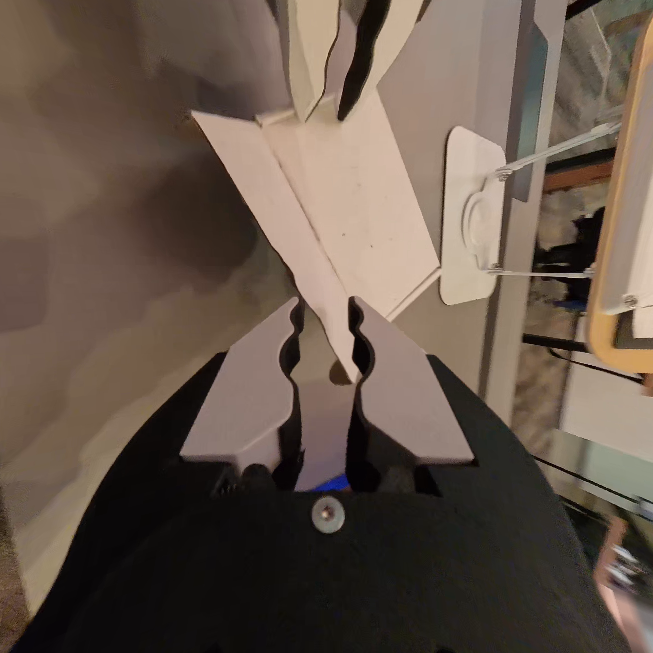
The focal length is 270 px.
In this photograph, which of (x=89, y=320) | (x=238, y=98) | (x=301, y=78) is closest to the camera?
(x=301, y=78)

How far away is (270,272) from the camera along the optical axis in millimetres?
225

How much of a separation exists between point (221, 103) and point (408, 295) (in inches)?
7.52

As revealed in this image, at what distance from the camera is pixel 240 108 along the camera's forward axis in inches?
7.63

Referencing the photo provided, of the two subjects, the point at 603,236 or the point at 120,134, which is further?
the point at 603,236

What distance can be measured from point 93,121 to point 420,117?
0.998 ft

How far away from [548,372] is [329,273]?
13.849 ft

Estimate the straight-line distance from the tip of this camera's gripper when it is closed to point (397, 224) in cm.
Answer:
10.4

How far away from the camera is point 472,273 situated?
1.369 feet

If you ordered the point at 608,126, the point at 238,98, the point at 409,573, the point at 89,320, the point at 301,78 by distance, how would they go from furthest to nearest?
the point at 608,126 > the point at 238,98 > the point at 89,320 > the point at 301,78 > the point at 409,573

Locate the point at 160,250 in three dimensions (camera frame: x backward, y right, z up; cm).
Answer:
(-17.7, -10.7, 4.9)

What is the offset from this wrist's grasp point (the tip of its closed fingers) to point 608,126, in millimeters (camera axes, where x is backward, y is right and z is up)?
(-117, 277, 182)

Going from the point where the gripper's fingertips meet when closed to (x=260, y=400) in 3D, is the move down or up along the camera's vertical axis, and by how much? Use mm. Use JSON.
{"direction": "down", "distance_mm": 36}

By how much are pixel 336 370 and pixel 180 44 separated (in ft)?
0.87

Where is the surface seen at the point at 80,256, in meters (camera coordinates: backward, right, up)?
(-0.154, -0.138, 0.040)

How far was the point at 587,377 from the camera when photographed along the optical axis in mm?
3617

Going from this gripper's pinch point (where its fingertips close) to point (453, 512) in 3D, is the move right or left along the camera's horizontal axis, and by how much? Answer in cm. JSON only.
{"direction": "right", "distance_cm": 2.3}

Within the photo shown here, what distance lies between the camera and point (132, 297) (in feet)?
0.56

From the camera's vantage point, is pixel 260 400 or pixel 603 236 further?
pixel 603 236

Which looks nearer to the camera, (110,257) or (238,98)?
(110,257)

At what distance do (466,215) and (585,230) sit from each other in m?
1.95

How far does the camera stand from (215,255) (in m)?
0.20

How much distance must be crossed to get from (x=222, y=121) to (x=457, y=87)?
14.06 inches

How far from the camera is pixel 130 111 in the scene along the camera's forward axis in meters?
0.16

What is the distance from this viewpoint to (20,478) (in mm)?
152

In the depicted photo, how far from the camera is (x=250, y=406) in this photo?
75 millimetres

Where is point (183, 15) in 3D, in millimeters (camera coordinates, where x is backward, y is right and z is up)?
(-167, -87, 190)
